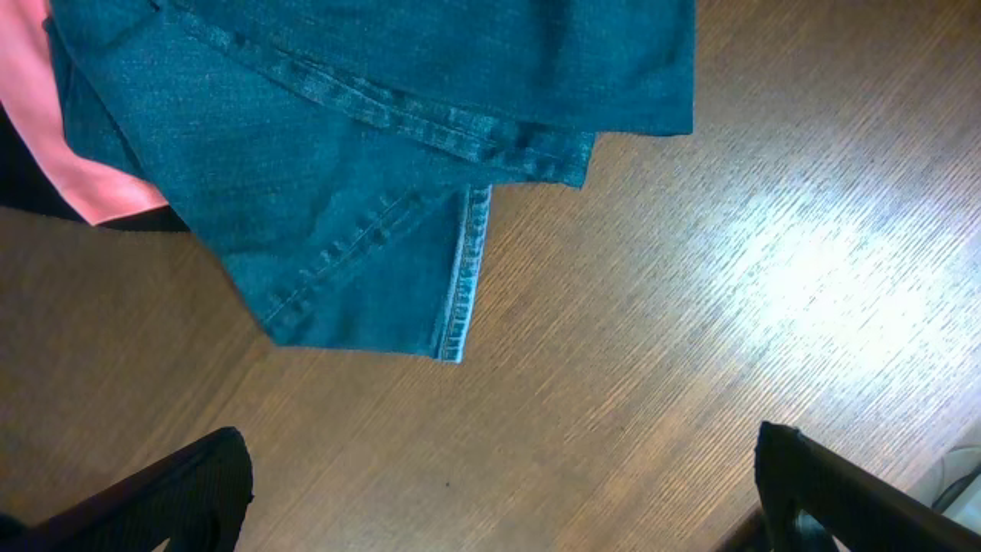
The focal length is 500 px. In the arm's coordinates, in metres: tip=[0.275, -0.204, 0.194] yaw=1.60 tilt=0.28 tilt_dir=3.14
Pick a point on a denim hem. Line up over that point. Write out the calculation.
Denim hem: at (462, 298)
Where the gripper would land: (484, 282)
Error right in the picture ≈ -0.013 m
Error up in the picture ≈ -0.007 m
Picture right, in the arm's axes = (cos(yaw), sin(yaw)) = (cos(1.60), sin(1.60)) = (-0.029, 1.000)
Picture up, in the arm's axes = (-sin(yaw), cos(yaw)) = (-1.000, -0.029)
Move = error right × picture right + error up × picture up = -0.013 × (-0.029, 1.000) + (-0.007) × (-1.000, -0.029) = (0.007, -0.013) m
Target = tip + move = (0.275, -0.204) + (0.007, -0.013) = (0.282, -0.217) m
Distance to move = √(0.007² + (-0.013)²) = 0.015 m
Already lined up (within 0.02 m)? 0.015 < 0.02, so yes
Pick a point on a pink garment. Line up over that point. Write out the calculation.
Pink garment: at (100, 190)
Where the gripper would land: (484, 282)
Error right in the picture ≈ -0.183 m
Error up in the picture ≈ 0.053 m
Picture right, in the arm's axes = (cos(yaw), sin(yaw)) = (cos(1.60), sin(1.60)) = (-0.029, 1.000)
Picture up, in the arm's axes = (-sin(yaw), cos(yaw)) = (-1.000, -0.029)
Move = error right × picture right + error up × picture up = -0.183 × (-0.029, 1.000) + 0.053 × (-1.000, -0.029) = (-0.048, -0.185) m
Target = tip + move = (0.275, -0.204) + (-0.048, -0.185) = (0.227, -0.389) m
Distance to move = √((-0.048)² + (-0.185)²) = 0.191 m
Already lined up (within 0.02 m)? 0.191 ≥ 0.02, so no
